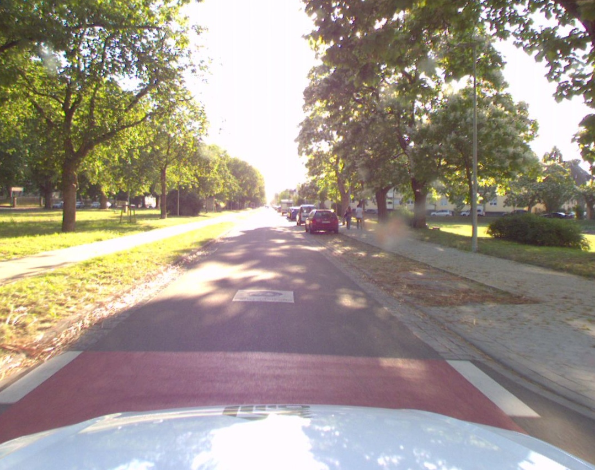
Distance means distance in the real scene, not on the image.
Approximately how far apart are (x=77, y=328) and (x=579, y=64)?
54.5ft

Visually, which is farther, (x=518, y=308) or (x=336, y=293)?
(x=336, y=293)

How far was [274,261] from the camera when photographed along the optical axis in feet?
48.9

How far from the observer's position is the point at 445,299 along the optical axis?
30.1 feet

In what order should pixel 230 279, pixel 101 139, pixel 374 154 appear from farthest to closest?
pixel 374 154
pixel 101 139
pixel 230 279

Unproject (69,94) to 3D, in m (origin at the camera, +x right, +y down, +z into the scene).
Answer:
(-9.09, -5.50, 20.27)

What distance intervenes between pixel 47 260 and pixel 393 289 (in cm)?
798

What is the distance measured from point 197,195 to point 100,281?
5289 cm

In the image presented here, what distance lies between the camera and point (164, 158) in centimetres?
3850

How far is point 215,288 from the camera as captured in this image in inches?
389

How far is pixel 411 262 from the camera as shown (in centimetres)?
1555

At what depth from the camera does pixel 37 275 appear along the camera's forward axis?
9.62 meters

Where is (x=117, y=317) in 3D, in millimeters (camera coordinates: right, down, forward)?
(-2436, 1087, 7081)

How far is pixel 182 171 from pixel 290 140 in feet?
65.9

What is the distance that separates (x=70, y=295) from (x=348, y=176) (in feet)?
116

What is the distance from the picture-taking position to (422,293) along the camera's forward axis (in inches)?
390

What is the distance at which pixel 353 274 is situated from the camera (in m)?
12.9

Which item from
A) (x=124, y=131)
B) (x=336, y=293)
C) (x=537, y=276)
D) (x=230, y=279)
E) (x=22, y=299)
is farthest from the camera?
(x=124, y=131)

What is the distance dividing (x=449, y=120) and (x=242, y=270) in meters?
13.2

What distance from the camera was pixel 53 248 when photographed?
50.5 ft

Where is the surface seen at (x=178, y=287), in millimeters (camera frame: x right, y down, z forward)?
(-2254, 958, 9929)

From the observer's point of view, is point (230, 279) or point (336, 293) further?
point (230, 279)
